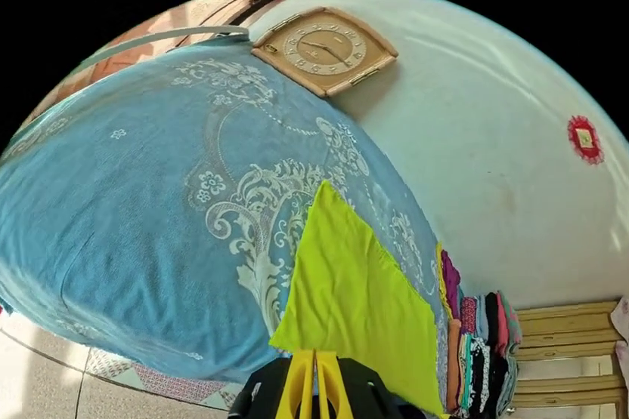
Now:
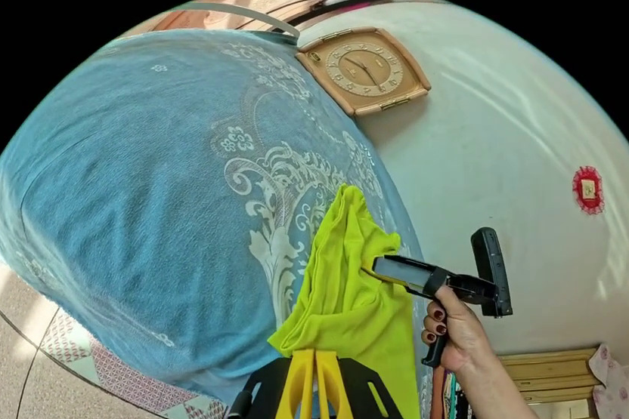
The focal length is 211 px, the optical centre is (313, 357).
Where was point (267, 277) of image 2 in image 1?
[255, 299]
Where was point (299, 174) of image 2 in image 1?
[271, 192]
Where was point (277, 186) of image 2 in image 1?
[252, 216]
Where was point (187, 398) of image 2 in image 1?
[221, 386]
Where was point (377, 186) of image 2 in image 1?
[362, 163]
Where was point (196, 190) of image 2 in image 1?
[189, 252]
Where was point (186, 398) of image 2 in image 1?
[220, 386]
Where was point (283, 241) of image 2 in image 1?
[265, 263]
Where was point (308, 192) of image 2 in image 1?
[283, 207]
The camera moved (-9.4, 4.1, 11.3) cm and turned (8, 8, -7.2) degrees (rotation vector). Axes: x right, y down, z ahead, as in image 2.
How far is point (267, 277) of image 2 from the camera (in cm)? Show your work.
Same point in image 1: (255, 299)
Lens distortion: small
Without the rotation = (255, 299) rotated by (-8, -8, 7.2) degrees = (230, 319)
Shift in y = 319 - 277 = 42 px
Pixels from centre = 319 - 357 = -38 px
Depth = (focal length * move down - pixels from centre * move ahead) / shift = (211 * 4.1 - (-38) * 11.3) / 42 = (865.1 - (-429.4)) / 42 = 1294.5 / 42 = 30.8 cm
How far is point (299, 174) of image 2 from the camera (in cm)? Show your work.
Same point in image 1: (271, 192)
Lens distortion: too large to triangulate
Estimated depth ~ 38.3 cm
